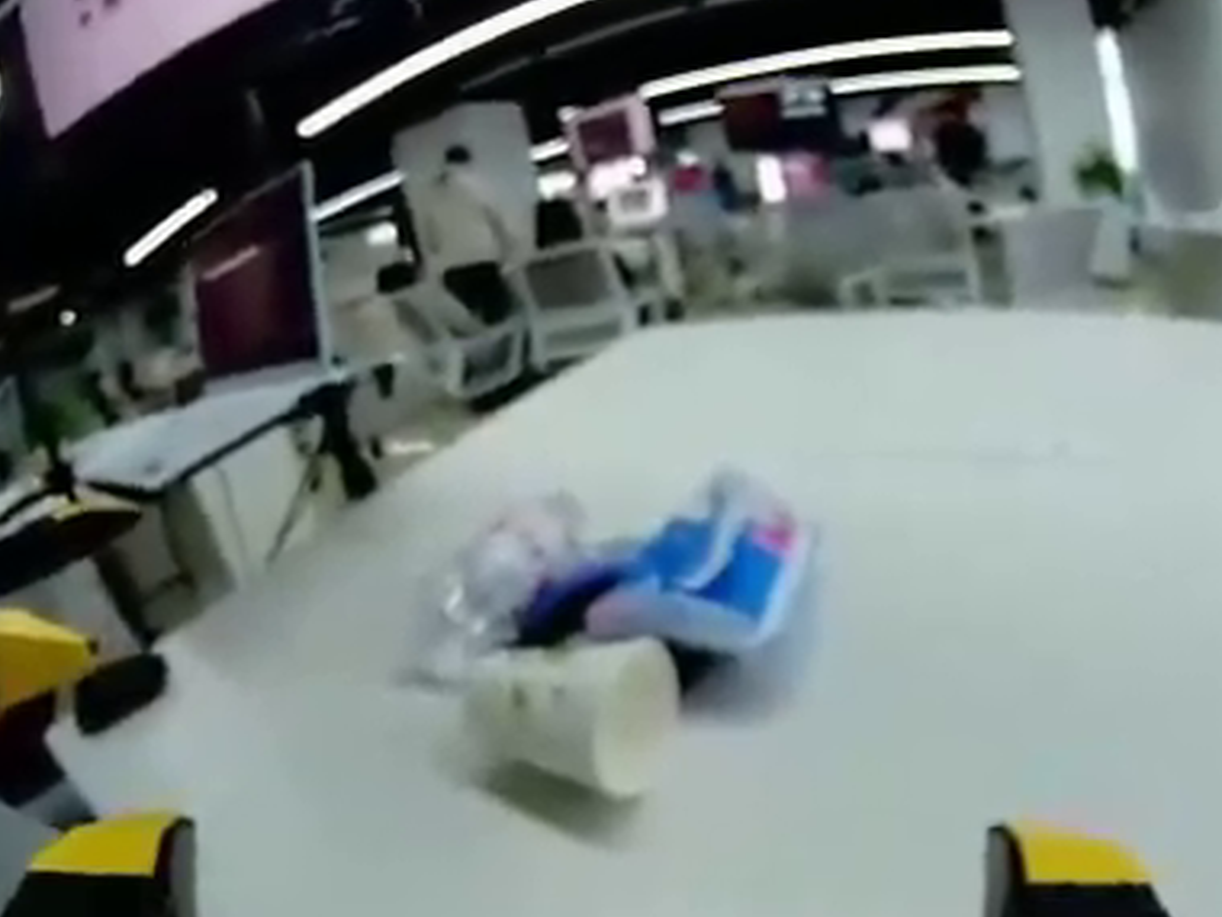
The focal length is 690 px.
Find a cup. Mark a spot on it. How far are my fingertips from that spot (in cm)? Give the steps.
Where the fingertips would meet: at (637, 811), depth ≈ 12.8 cm
Cup: at (580, 712), depth ≈ 27.5 cm
Ahead = object depth − fingertip depth = 27.5 − 12.8 = 14.7 cm
Right of the fingertips ≈ -1.1 cm
Down from the fingertips ≈ 1.9 cm
Distance = √(ahead² + right² + down²) = √(14.7² + (-1.1)² + 1.9²) = 14.9 cm
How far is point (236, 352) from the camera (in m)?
0.802
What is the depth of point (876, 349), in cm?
84.5
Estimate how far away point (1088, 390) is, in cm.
57.3
